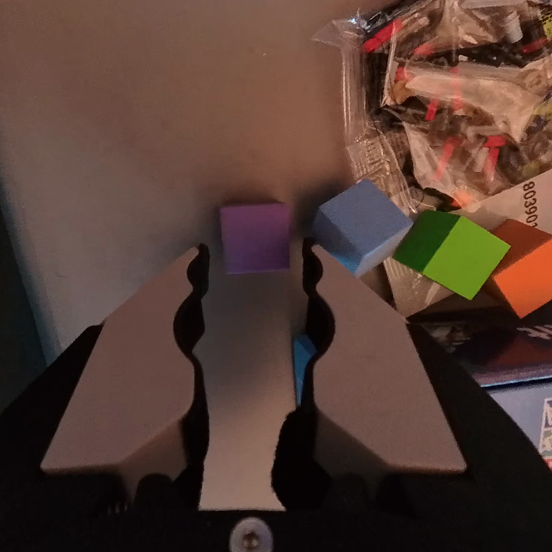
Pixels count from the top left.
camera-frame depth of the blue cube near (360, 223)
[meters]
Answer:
Its depth is about 0.135 m.
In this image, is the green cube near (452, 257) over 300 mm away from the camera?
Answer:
No.
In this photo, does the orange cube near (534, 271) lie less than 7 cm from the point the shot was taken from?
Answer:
No.
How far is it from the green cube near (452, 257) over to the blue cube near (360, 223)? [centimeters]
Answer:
Around 3.9 cm, point to point.
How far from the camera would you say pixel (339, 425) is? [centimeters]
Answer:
Its depth is about 6.9 cm.
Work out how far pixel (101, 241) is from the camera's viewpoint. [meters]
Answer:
About 0.155 m.
